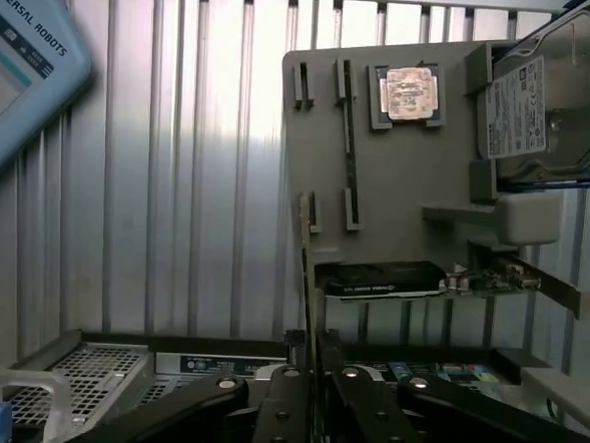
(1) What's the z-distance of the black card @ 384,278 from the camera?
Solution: approx. 29.4 cm
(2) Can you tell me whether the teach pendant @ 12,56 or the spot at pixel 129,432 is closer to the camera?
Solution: the spot at pixel 129,432
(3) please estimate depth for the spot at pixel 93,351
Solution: approx. 34.1 cm
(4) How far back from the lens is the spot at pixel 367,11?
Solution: approx. 35.2 cm
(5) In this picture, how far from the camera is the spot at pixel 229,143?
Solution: approx. 35.4 cm
